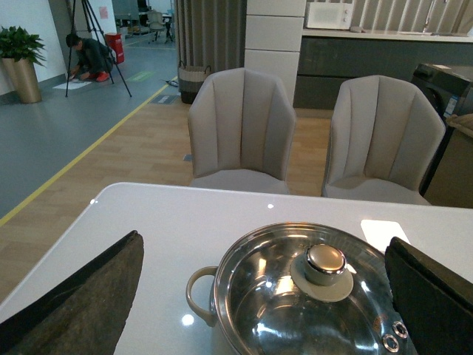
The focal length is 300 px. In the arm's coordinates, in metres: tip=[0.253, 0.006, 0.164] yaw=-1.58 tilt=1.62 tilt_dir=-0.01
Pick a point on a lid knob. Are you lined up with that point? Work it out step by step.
Lid knob: at (325, 263)
Going straight down, the gripper lands: below the image
Gap right in the image ≈ 0.090 m
Gap up in the image ≈ 0.153 m
Image right, in the arm's axes = (cos(yaw), sin(yaw)) = (cos(-1.58), sin(-1.58)) = (-0.009, -1.000)
Image up, in the arm's axes = (-sin(yaw), cos(yaw)) = (1.000, -0.009)
Move = gap right · image right + gap up · image up = 0.090 · (-0.009, -1.000) + 0.153 · (1.000, -0.009) = (0.152, -0.091) m
Target = tip + move = (0.253, 0.006) + (0.152, -0.091) = (0.405, -0.085) m
Length of the move = √(0.152² + (-0.091)²) = 0.177 m
Lined up (within 0.02 m)? 0.177 ≥ 0.02, so no
